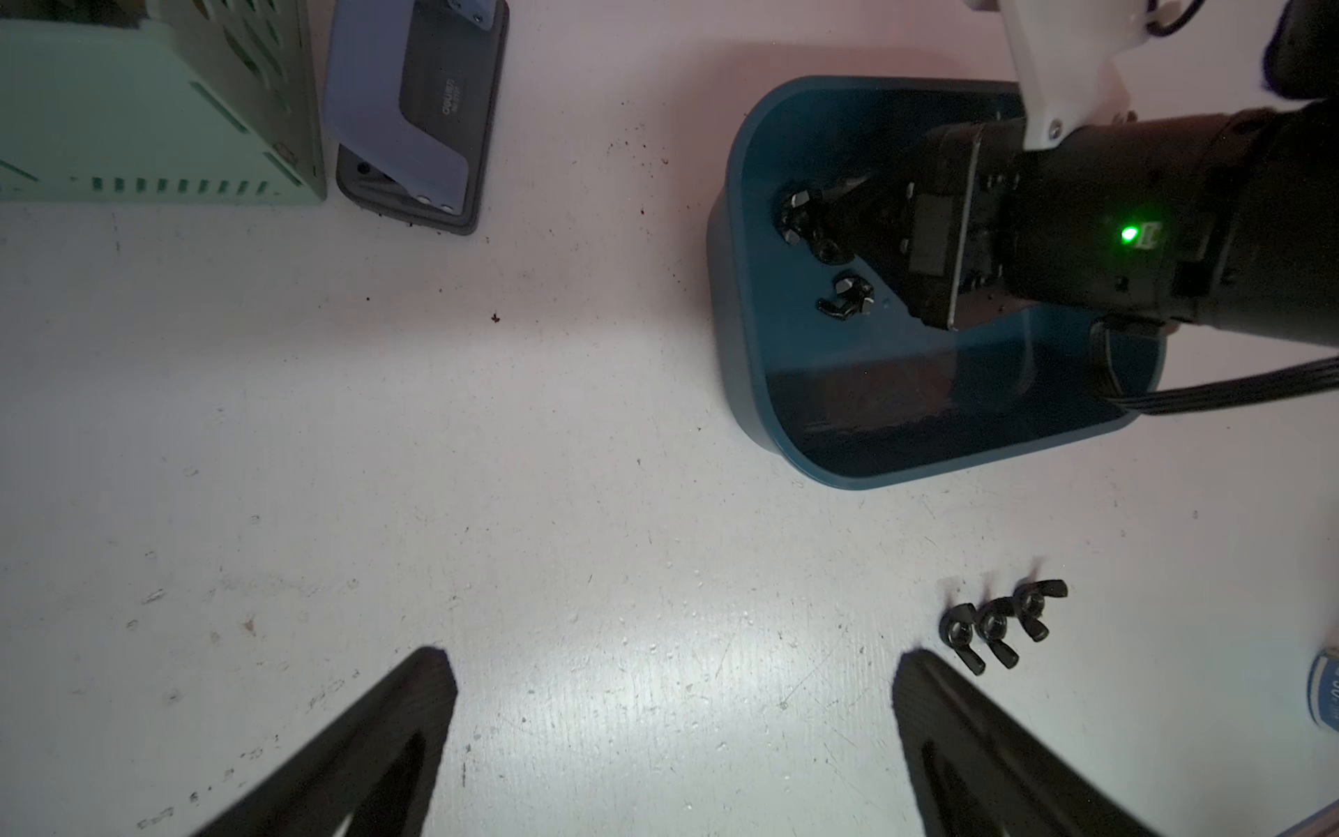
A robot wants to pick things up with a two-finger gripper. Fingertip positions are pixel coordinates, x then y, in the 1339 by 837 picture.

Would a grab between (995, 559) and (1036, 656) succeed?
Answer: Yes

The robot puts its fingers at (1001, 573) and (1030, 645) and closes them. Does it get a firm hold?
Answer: Yes

